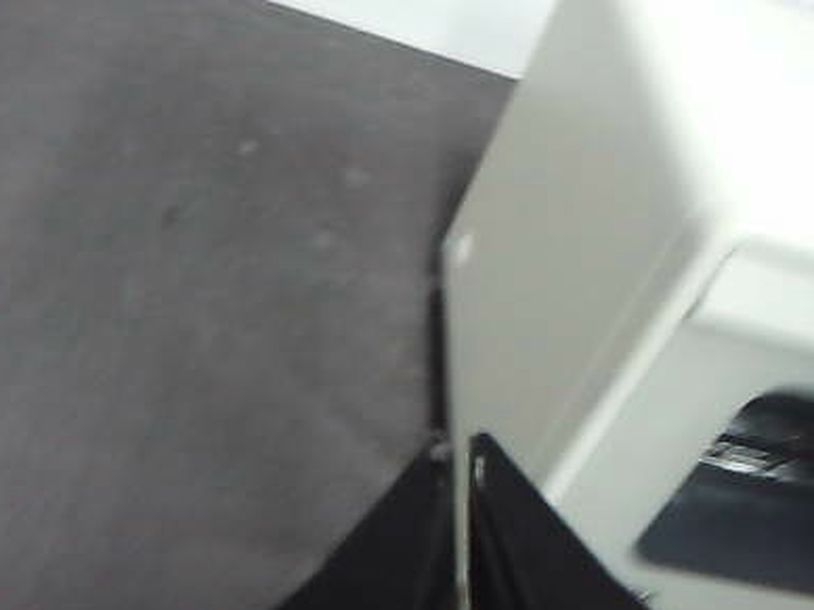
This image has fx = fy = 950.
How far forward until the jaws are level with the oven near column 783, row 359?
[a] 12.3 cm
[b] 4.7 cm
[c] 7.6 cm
[a] 12.3 cm
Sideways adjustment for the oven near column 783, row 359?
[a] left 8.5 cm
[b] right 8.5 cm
[b] right 8.5 cm
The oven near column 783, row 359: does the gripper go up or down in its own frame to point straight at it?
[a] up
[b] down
[b] down
